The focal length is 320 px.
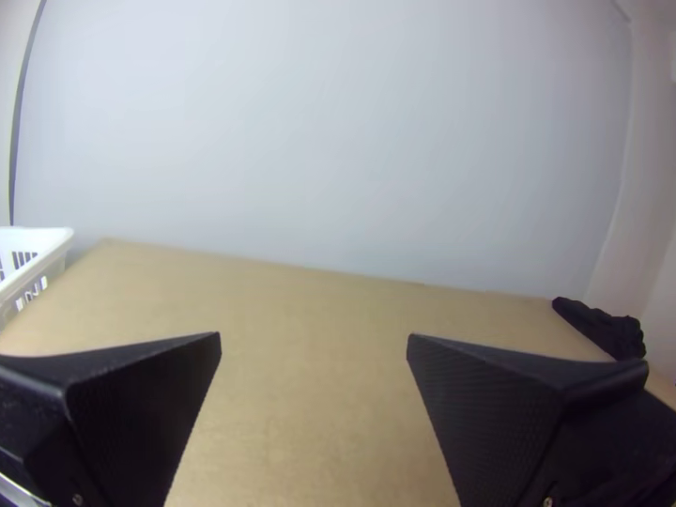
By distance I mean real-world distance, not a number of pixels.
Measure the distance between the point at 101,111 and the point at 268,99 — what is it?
1.168 ft

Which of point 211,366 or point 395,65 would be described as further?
point 395,65

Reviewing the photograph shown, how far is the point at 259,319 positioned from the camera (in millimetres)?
378

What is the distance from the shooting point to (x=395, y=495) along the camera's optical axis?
189mm

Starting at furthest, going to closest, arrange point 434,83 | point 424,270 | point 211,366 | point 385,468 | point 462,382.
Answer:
1. point 424,270
2. point 434,83
3. point 385,468
4. point 211,366
5. point 462,382

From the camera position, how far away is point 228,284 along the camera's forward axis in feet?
1.447

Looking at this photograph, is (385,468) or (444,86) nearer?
(385,468)

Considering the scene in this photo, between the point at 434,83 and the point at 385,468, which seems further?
the point at 434,83

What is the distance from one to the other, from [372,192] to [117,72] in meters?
0.601

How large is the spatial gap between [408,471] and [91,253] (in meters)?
0.519

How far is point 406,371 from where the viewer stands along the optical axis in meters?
0.348

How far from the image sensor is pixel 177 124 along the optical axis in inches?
21.23

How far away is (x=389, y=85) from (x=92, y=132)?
0.628 m

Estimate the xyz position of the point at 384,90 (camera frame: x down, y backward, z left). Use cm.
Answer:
(-33.5, -60.5, -10.1)

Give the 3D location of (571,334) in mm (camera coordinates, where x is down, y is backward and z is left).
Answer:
(175, -567, -523)

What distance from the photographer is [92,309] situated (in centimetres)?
28.9

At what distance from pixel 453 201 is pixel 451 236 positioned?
85 millimetres

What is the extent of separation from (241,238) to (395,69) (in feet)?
1.579

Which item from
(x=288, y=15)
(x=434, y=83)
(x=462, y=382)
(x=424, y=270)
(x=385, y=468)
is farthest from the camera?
(x=424, y=270)

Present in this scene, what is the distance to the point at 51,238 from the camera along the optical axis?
36.9cm

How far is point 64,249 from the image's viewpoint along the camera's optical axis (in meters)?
0.349

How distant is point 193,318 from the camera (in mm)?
341

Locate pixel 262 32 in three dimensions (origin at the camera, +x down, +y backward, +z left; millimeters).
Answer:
(-434, -514, 138)
